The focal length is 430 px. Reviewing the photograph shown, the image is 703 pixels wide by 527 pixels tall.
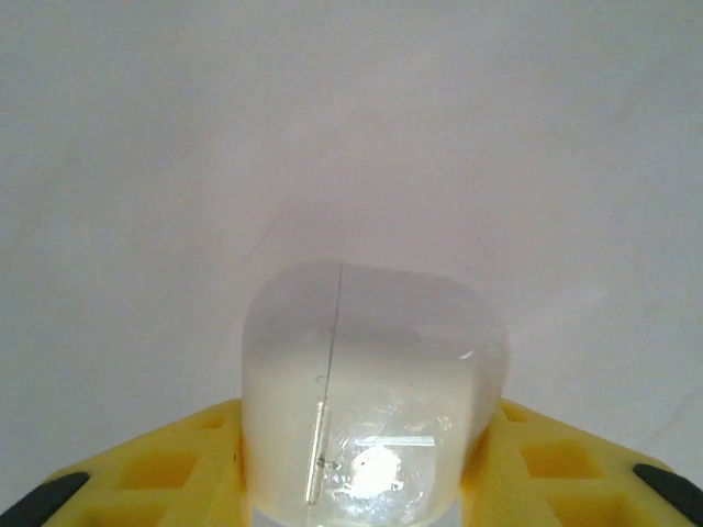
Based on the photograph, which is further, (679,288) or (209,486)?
(679,288)

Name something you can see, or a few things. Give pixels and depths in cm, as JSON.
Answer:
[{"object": "white case", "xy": [368, 351], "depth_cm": 7.3}]

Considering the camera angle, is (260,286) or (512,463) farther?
(260,286)

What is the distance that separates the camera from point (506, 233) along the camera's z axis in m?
0.188

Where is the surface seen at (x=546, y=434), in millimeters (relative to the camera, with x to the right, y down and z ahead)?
(33, 29, 73)

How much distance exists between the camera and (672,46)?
0.189m

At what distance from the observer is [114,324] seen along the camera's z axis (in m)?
0.174

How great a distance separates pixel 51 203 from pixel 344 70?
12.8cm

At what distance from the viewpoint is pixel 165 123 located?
0.558 feet

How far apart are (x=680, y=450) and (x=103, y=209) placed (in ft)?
0.926

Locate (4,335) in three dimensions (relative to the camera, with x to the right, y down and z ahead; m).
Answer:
(-0.138, 0.030, 0.170)

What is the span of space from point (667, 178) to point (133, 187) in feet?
0.759

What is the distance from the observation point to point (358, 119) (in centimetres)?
17.8

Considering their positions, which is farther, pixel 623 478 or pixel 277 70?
pixel 277 70

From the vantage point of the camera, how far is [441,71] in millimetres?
180

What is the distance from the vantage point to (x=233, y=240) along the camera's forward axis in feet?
0.578

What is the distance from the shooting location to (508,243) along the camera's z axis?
188 mm

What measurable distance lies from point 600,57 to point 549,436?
0.593ft
